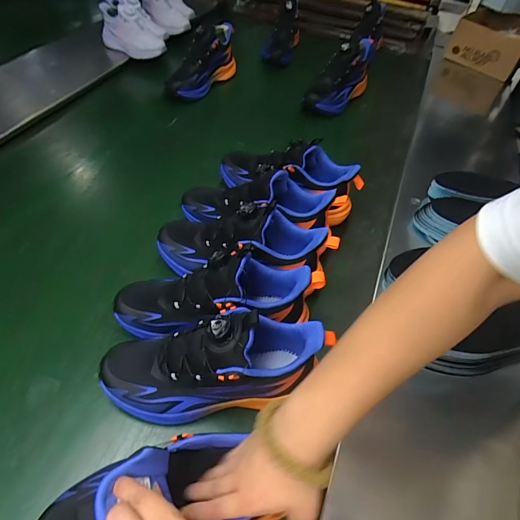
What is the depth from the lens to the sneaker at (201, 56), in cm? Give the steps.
Edges: (230, 23), (186, 100)
True size across the view ≈ 21.9 cm
Size in pixels = √((230 - 186)² + (100 - 23)²) = 89 px
Focal length ≈ 360 px
Depth = focal length · true size / size in pixels = 360 · 21.9 / 89 = 88.6 cm
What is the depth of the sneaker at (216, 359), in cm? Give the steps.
Edges: (110, 400), (334, 332)
True size across the view ≈ 26.9 cm
Size in pixels = √((334 - 110)² + (400 - 332)²) = 234 px
Depth = focal length · true size / size in pixels = 360 · 26.9 / 234 = 41.4 cm
